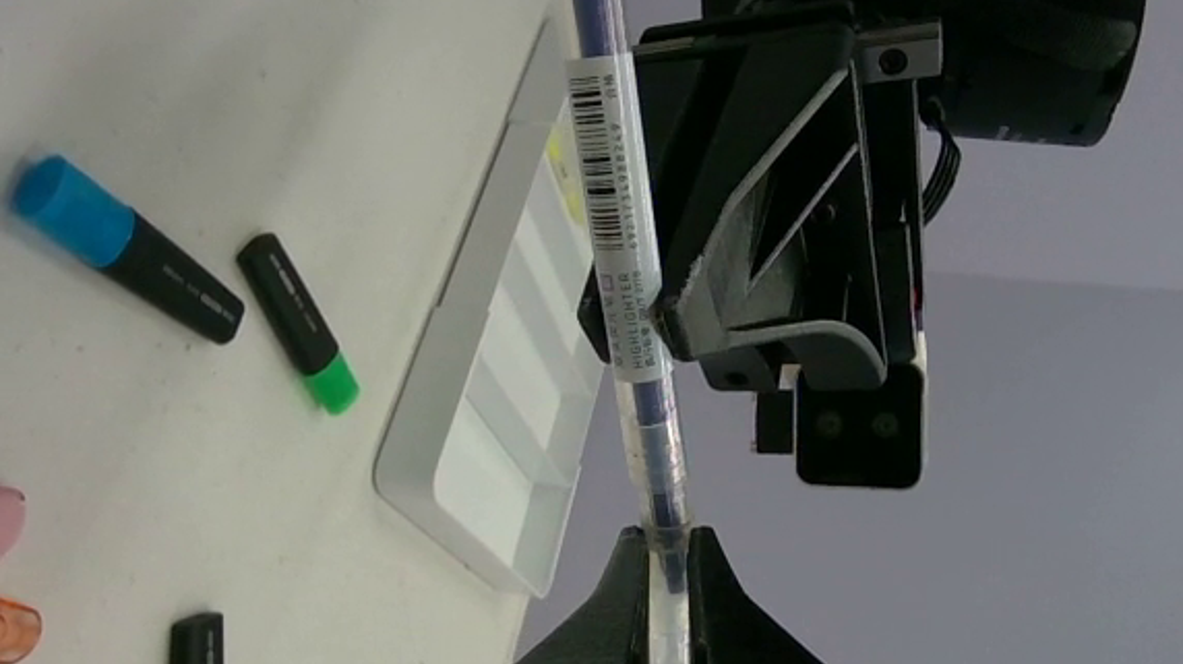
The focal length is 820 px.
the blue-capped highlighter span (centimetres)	9.9
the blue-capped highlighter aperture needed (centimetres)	2.5
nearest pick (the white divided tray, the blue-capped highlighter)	blue-capped highlighter
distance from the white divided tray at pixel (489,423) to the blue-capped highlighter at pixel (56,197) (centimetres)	39.4
